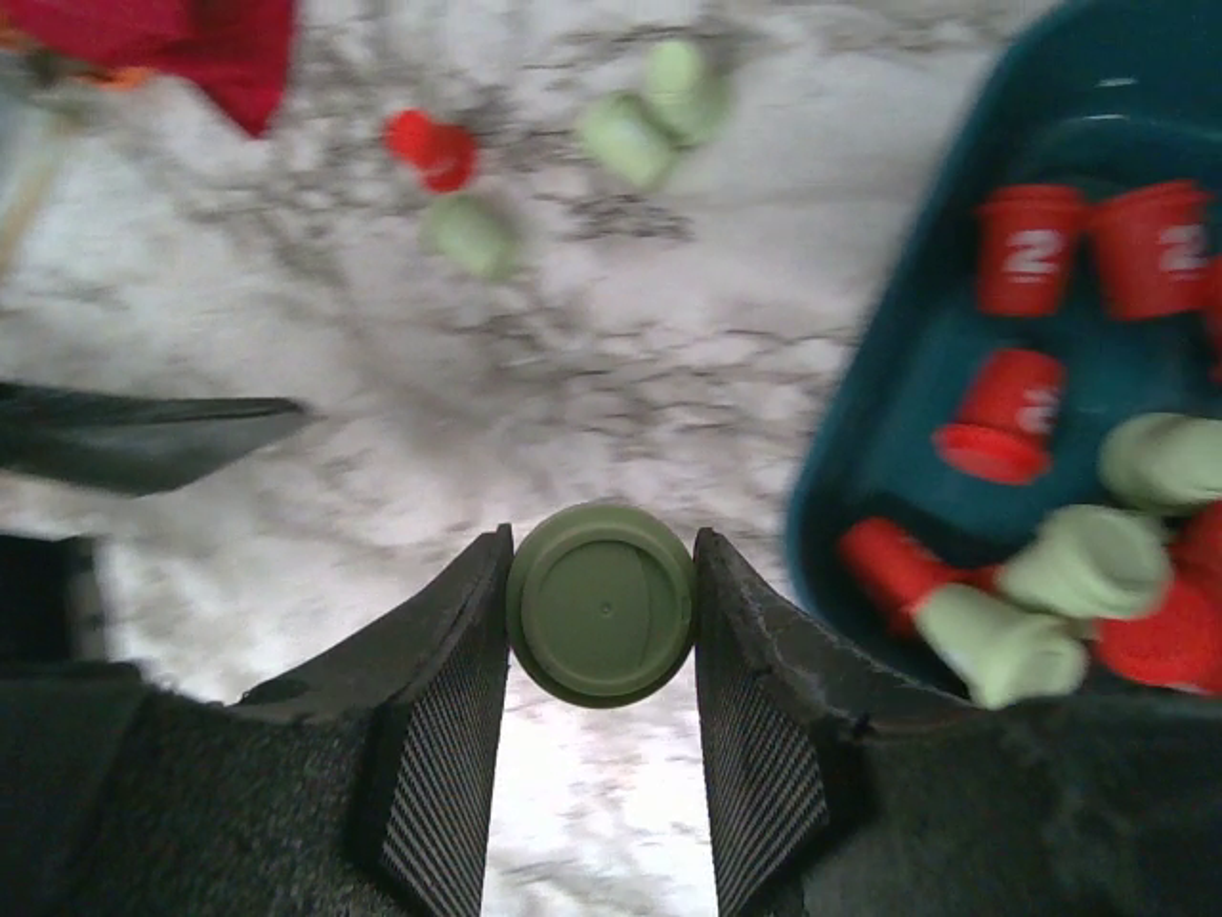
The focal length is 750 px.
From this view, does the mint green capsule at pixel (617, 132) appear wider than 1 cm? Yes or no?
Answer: Yes
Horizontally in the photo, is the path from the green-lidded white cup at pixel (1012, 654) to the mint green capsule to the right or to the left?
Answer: Left
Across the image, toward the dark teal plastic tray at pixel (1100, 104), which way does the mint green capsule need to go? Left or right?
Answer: Right
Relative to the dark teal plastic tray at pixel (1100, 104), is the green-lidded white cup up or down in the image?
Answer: Down
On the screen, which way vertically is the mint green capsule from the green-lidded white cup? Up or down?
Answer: Up
